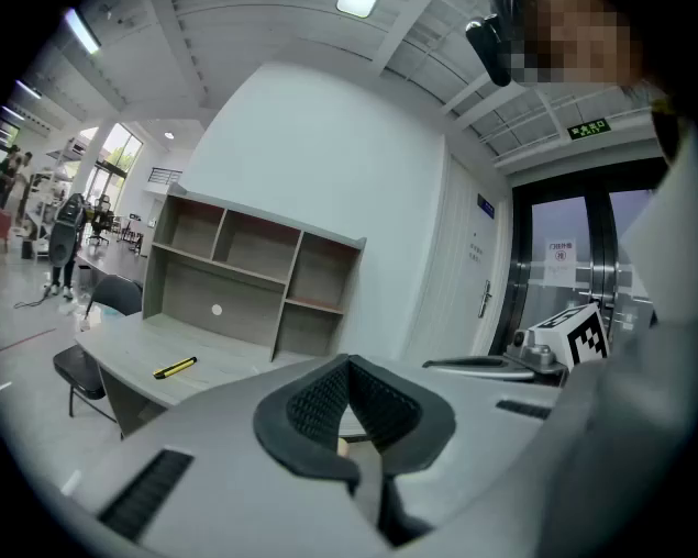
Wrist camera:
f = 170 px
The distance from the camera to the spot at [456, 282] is 1113 mm.
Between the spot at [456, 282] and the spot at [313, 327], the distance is 1051 mm.
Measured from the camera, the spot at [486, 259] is 1253 mm away.
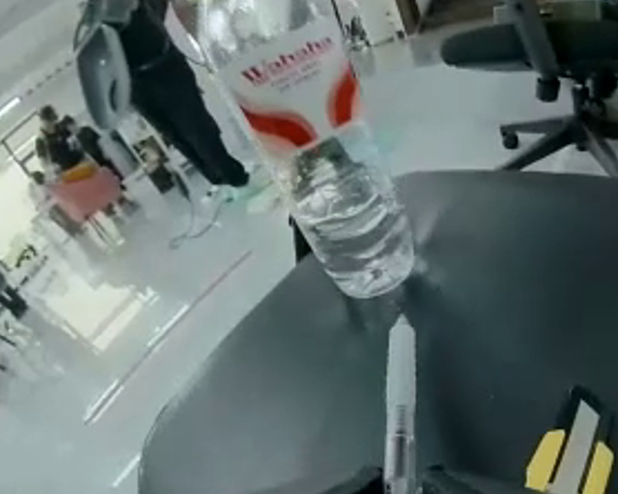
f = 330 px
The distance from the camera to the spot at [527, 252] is 179 mm.
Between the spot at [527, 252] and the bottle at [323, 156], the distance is 137 mm.
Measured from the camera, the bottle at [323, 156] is 156 mm away.
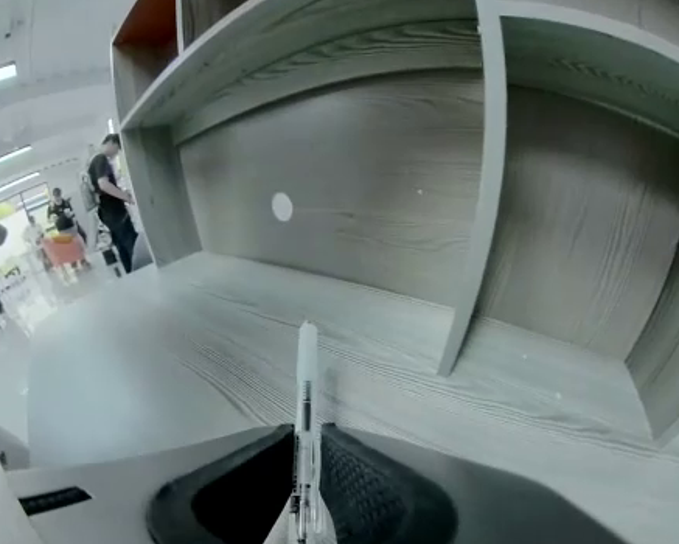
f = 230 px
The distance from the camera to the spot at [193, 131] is 413 mm.
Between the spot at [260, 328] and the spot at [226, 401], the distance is 109 mm.
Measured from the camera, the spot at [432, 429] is 152 mm away.
